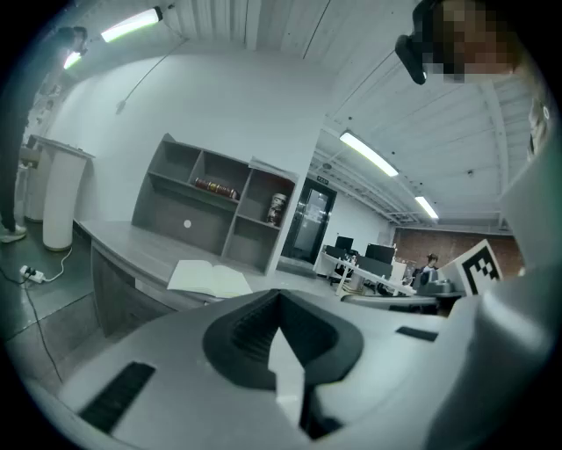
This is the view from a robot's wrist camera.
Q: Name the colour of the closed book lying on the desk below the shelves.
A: The book is open, with white pages
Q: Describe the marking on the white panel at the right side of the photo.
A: A black and white square marker
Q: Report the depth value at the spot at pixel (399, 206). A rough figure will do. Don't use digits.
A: Three hundred eighteen centimetres.
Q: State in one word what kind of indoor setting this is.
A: Office
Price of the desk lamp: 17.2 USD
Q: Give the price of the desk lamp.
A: The desk lamp costs 17.2 USD.
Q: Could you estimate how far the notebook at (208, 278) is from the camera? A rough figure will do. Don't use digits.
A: Forty-two centimetres.
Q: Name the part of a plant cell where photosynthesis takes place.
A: Photosynthesis takes place in the chloroplasts.
